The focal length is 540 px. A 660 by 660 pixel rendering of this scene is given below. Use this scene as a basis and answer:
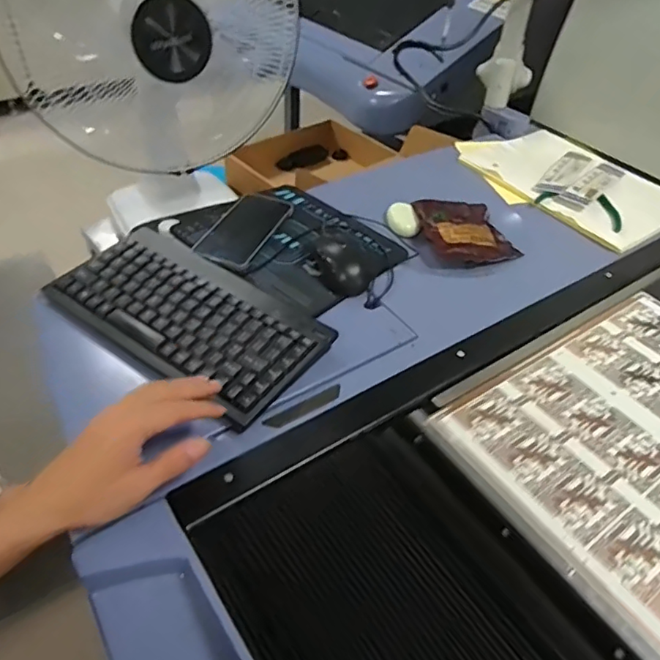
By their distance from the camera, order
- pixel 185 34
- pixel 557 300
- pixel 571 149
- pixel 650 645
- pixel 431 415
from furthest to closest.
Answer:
1. pixel 571 149
2. pixel 185 34
3. pixel 557 300
4. pixel 431 415
5. pixel 650 645

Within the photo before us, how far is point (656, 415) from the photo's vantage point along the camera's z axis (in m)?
0.539

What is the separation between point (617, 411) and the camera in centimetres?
53.7

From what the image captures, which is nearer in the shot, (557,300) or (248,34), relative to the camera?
(557,300)

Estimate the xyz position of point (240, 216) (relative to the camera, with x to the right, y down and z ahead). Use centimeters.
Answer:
(-12.1, -15.3, 73.0)

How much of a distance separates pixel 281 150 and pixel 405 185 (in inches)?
28.86

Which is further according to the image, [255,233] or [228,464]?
[255,233]

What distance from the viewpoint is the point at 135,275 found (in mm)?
604

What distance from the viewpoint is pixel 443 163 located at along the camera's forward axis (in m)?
0.916

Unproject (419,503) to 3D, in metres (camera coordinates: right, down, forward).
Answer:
(0.076, 0.146, 0.450)

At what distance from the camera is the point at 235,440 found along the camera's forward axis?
480 mm

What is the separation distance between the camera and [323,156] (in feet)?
4.952

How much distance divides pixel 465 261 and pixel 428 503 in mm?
377

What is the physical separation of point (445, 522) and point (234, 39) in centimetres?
95.9

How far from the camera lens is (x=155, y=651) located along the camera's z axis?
0.384 m

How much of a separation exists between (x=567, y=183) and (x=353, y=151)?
2.584 feet

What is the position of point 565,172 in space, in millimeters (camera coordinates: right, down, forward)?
(387, -259, 881)

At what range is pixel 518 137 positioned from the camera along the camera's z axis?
98.7 cm

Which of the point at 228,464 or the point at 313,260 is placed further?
the point at 313,260

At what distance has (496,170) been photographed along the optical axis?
35.20 inches

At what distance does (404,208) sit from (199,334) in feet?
1.347

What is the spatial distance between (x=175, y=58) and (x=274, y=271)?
1.524ft

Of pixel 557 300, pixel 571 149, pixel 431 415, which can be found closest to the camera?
pixel 431 415
